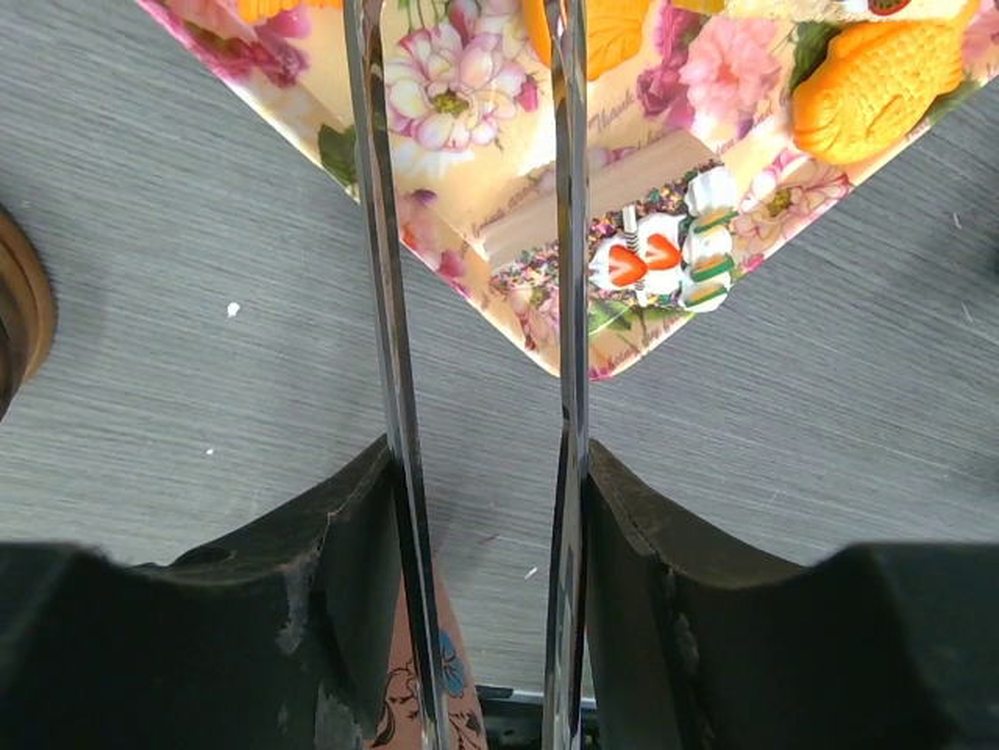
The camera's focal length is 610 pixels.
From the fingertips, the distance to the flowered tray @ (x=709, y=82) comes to 12.8 cm.
